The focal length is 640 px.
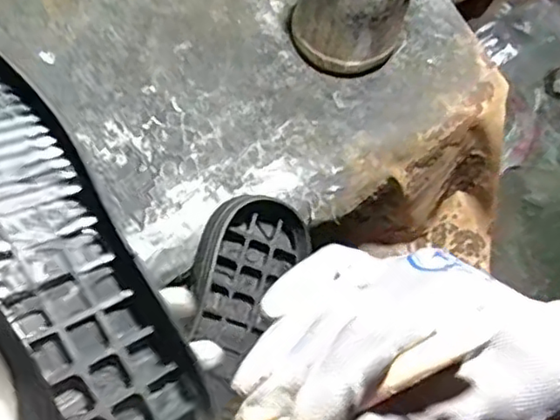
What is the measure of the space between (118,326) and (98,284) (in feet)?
0.073

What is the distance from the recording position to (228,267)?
45.7cm

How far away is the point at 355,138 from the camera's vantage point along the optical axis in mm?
515

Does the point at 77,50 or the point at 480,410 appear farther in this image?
the point at 77,50

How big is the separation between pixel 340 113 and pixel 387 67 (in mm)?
70

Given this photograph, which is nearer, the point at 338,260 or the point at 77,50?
the point at 338,260

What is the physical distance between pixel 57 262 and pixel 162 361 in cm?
6.8

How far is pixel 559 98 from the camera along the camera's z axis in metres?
1.252

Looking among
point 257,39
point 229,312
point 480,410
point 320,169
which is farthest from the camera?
point 257,39

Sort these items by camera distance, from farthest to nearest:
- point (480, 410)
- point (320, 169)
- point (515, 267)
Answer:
point (515, 267)
point (320, 169)
point (480, 410)

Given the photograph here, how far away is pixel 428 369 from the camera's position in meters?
0.221

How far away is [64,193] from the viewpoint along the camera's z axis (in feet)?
1.011

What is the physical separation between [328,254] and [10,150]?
6.36 inches

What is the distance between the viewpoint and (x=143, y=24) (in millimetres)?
561

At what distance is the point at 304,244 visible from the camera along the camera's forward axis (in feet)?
1.561

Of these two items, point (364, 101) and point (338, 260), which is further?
point (364, 101)

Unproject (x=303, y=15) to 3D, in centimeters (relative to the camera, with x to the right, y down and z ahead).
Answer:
(1.9, -15.8, 53.0)

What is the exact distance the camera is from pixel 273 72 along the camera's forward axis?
54.5cm

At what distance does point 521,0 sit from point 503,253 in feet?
1.475

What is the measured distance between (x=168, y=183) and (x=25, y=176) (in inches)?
7.24

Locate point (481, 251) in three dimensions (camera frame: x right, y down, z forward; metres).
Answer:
(0.204, 0.042, 0.657)

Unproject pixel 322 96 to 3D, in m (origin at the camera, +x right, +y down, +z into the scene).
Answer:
(0.035, -0.095, 0.540)

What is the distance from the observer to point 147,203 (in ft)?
1.555
